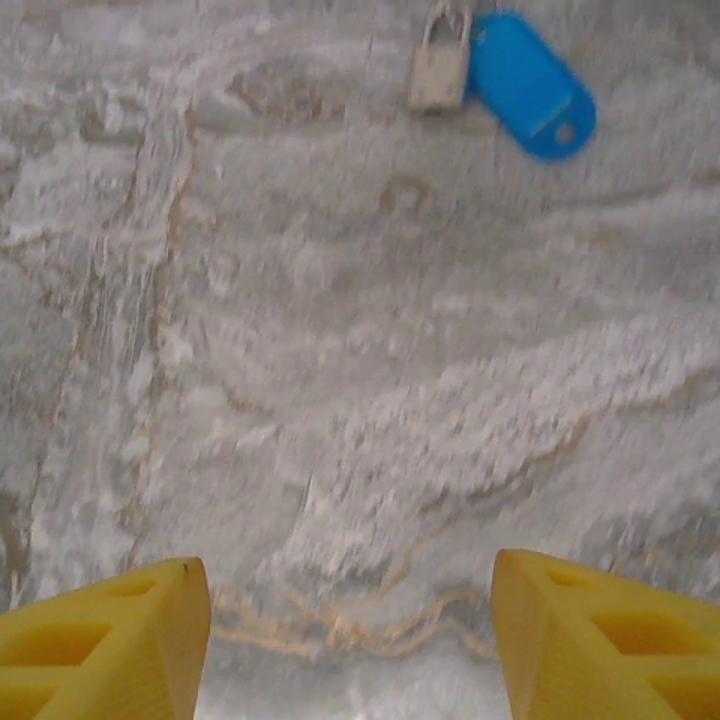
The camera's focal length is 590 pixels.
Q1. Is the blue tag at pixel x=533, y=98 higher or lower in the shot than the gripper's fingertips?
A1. higher

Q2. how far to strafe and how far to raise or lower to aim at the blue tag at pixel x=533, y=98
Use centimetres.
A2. right 5.2 and up 6.9

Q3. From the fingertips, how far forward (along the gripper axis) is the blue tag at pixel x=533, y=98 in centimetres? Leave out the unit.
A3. 10.9

